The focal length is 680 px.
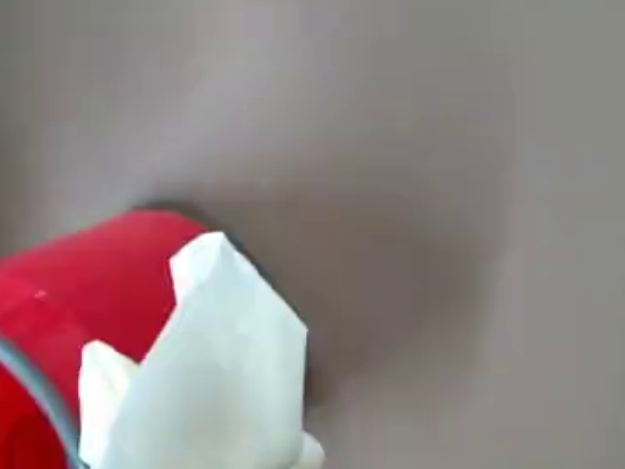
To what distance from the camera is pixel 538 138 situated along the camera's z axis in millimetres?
382

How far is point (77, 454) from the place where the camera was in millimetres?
260

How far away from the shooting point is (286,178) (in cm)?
43.3

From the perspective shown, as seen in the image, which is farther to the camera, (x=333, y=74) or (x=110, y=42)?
(x=110, y=42)

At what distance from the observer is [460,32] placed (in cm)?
38.3

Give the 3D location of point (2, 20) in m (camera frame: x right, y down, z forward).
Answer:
(-0.226, -0.157, 0.480)

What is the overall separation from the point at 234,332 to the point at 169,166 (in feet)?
1.133

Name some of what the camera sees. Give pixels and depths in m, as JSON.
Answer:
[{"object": "gloves", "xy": [192, 419], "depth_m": 0.121}, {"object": "trash can", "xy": [35, 379], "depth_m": 0.264}]

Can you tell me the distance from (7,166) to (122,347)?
10.72 inches

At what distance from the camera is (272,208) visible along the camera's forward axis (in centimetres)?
44.0

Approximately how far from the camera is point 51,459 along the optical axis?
1.259 feet

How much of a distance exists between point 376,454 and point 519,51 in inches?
10.25

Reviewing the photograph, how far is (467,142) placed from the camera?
1.291ft

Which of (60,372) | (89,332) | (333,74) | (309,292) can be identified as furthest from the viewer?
(309,292)

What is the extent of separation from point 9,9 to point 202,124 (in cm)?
17.6

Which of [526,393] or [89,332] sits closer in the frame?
[89,332]

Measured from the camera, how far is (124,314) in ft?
1.053

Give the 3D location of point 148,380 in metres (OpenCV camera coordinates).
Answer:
(-0.030, 0.027, 0.119)
